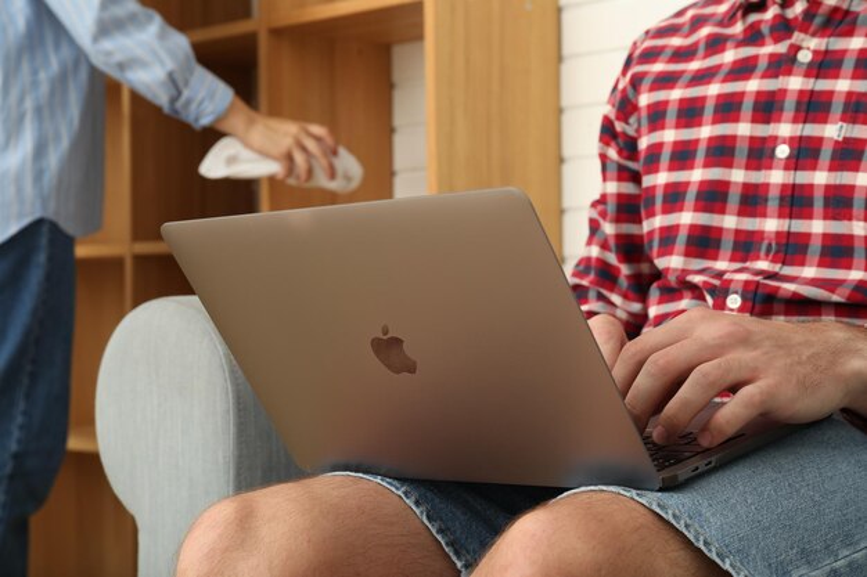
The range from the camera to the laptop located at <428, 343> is 1.22 meters.
